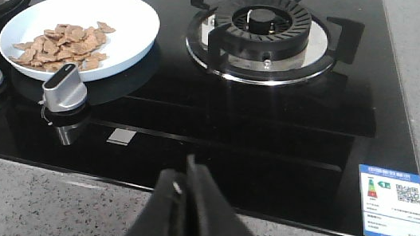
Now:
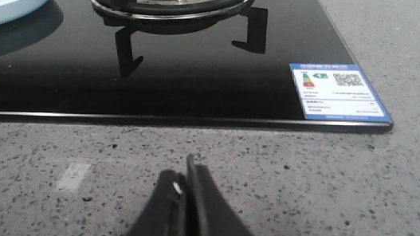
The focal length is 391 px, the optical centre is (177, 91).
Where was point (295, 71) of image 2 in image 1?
[362, 175]
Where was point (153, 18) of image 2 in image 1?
[241, 81]
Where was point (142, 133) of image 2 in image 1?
hidden
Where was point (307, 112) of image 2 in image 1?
[366, 228]
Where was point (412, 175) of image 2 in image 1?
out of view
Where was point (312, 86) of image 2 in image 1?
[375, 197]
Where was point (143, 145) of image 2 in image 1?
hidden
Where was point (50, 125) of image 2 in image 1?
hidden
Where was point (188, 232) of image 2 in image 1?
on the gripper
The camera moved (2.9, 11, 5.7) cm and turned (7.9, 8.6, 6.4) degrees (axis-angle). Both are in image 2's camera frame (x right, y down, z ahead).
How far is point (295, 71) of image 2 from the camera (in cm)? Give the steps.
Same point in image 1: (362, 175)
Lens distortion: small
Without the rotation = (362, 175) rotated by (-7.9, -8.6, -6.4) degrees = (310, 209)
Disparity in y = 209 − 71 = 138 px
Pixels from centre = 209 − 91 = 118 px
Depth = (focal length × move down − pixels from centre × move ahead) ÷ disparity = (391 × 11 − 118 × 5.7) ÷ 138 = (4301 − 672.6) ÷ 138 = 3628.4 ÷ 138 = 26.3 cm
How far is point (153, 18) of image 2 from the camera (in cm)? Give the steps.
Same point in image 1: (241, 81)
Lens distortion: small
Without the rotation = (241, 81) rotated by (-7.9, -8.6, -6.4) degrees = (183, 131)
Disparity in y = 131 − 18 = 113 px
Pixels from centre = 131 − 91 = 40 px
Depth = (focal length × move down − pixels from centre × move ahead) ÷ disparity = (391 × 11 − 40 × 5.7) ÷ 113 = (4301 − 228) ÷ 113 = 4073 ÷ 113 = 36.0 cm
